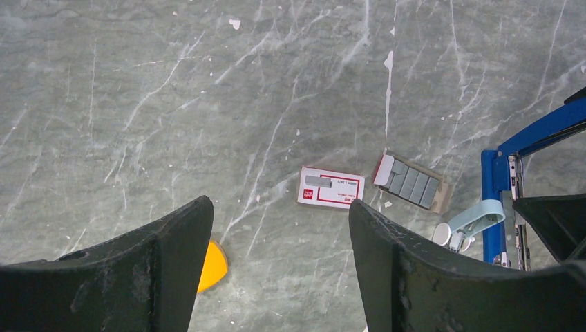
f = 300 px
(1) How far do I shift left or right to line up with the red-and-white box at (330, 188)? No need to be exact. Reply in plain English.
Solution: I need to move sideways to line up with the red-and-white box at (330, 188), and the move is 5 centimetres to the right.
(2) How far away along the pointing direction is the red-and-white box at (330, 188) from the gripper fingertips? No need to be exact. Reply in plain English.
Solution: Along the gripper's pointing direction, the red-and-white box at (330, 188) lies ahead of the fingertips by 10 centimetres.
